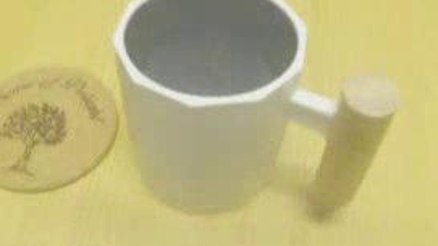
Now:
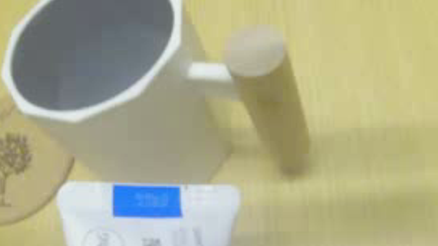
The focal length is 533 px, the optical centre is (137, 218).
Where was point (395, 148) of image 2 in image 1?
[409, 215]
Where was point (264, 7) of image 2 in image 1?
[319, 59]
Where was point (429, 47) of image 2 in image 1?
out of view
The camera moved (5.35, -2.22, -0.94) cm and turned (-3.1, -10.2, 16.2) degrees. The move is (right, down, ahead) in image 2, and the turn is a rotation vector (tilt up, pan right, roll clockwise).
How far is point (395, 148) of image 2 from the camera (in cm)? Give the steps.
In image 1: (409, 215)
Lens distortion: too large to triangulate
Depth by eye: about 23.4 cm
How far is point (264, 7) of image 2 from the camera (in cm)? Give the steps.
In image 1: (319, 59)
Lens distortion: too large to triangulate
Depth by eye: about 29.5 cm
